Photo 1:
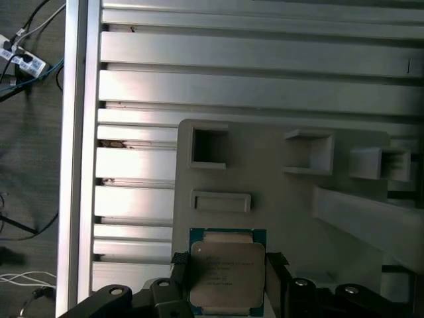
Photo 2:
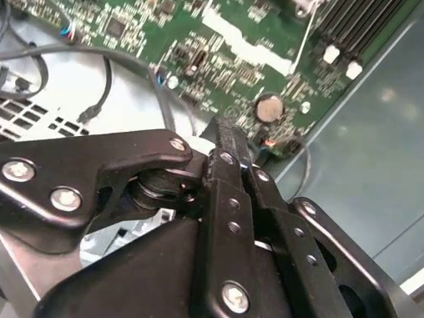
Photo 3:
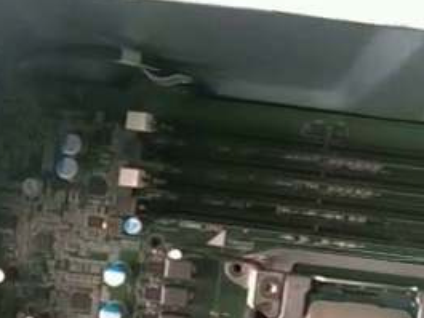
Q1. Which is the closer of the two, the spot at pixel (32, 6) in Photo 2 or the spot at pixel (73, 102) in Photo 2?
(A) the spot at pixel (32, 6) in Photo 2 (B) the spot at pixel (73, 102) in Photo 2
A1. A

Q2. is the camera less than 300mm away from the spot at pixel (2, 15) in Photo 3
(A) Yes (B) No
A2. A

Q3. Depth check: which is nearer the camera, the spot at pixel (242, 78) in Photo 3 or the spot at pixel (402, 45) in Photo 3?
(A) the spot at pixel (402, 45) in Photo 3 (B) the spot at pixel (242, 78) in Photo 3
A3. A

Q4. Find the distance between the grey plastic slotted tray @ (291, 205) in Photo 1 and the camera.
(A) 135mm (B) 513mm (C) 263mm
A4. C

